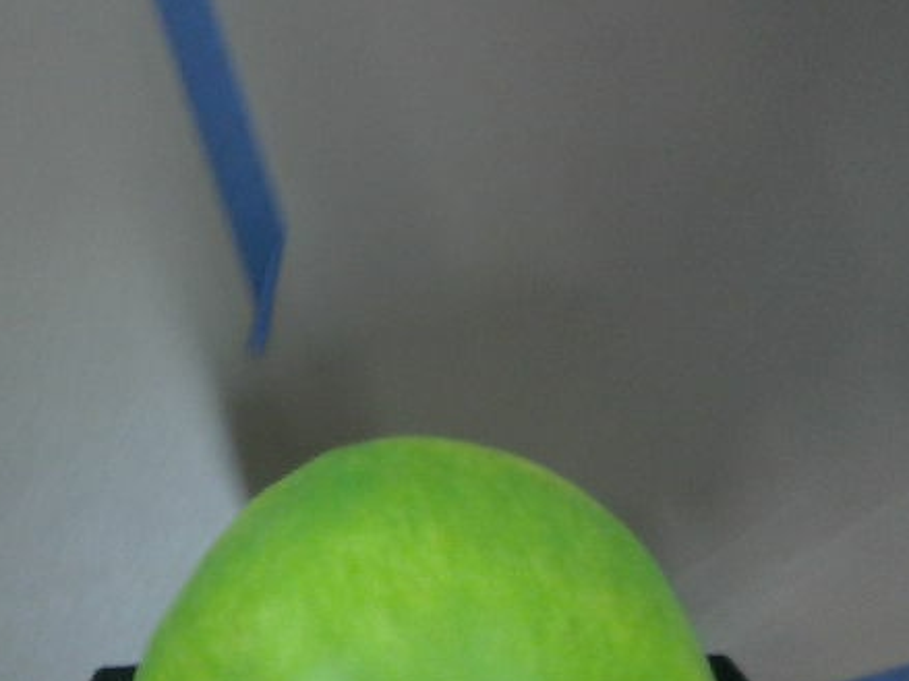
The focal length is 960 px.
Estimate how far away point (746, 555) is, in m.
0.178
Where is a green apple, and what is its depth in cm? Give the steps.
Location: (425, 644)
Edges: (154, 639), (694, 639)
Size in the image = 694 - 154 = 540 px
Actual size: about 7.8 cm
Depth = focal length * actual size / size in the image = 960 * 7.8 / 540 = 13.9 cm
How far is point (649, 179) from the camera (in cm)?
17.0
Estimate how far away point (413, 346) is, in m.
0.178
